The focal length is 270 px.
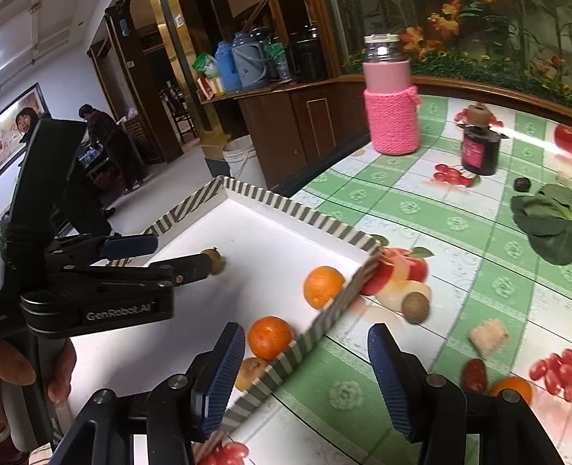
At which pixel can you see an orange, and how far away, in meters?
[518, 382], 0.099 meters

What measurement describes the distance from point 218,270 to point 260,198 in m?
0.092

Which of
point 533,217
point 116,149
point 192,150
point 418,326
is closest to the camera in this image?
point 418,326

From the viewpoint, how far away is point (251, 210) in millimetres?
322

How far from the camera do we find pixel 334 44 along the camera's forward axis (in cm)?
108.3

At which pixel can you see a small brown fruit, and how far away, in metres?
(251, 372), 0.157 metres

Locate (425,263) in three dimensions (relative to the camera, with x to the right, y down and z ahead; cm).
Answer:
(12.3, 2.6, 21.7)

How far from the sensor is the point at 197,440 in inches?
2.25

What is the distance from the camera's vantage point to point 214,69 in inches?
59.54

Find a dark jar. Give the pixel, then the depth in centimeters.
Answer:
(480, 151), 27.8 centimeters

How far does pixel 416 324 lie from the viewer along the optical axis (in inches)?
7.01

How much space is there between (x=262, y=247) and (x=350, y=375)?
0.154 metres

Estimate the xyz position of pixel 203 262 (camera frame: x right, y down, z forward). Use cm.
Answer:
(-5.9, 2.0, 18.6)

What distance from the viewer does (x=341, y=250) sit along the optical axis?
0.240m

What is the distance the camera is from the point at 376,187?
0.326 meters

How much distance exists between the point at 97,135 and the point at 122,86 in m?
1.365

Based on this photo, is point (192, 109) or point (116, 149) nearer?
point (192, 109)

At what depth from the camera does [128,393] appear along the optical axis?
0.591 ft

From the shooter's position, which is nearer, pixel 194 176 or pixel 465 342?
pixel 465 342

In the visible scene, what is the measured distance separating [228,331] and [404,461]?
13.2 cm

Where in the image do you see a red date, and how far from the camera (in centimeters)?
(474, 375), 12.2 centimeters

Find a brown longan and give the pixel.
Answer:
[216, 260]

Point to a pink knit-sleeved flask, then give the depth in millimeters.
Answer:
(390, 100), 322 millimeters
